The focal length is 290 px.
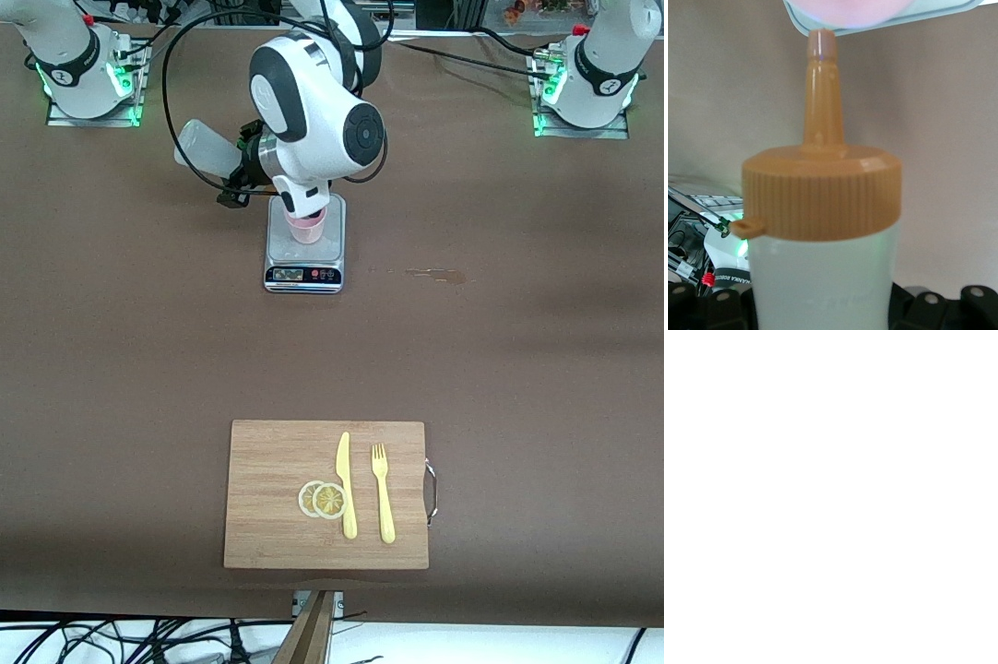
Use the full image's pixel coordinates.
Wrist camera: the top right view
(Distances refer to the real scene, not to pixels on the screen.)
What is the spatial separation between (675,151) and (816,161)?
432 millimetres

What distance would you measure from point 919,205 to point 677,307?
0.387m

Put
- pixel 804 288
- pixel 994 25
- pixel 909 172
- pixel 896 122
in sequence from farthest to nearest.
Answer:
1. pixel 909 172
2. pixel 896 122
3. pixel 994 25
4. pixel 804 288

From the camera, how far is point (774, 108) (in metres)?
0.362

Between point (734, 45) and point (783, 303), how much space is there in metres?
0.275

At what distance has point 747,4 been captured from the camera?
267mm

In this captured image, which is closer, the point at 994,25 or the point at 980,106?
the point at 994,25

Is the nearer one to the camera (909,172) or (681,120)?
(909,172)

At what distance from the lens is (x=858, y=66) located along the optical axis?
285 millimetres

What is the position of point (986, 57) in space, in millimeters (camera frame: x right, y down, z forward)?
(134, -94, 243)

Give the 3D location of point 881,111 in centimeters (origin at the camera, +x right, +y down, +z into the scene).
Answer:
(5.4, -5.9, 32.0)

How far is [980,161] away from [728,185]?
42.6 centimetres

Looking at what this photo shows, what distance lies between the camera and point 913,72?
0.273 m

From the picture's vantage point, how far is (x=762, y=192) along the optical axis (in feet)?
0.299

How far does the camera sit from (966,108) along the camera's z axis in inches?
11.32

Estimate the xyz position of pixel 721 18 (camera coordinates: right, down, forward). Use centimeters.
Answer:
(-10.6, -14.1, 28.5)

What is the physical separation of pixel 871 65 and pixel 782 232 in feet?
0.756

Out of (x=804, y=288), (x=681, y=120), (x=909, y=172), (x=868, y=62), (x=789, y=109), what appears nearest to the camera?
(x=804, y=288)

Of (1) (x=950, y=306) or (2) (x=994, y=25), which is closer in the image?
(1) (x=950, y=306)

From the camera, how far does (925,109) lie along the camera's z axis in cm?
30.2

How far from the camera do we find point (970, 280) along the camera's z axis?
60.5cm

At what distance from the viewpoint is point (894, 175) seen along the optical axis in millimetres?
327

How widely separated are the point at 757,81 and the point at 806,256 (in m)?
0.284
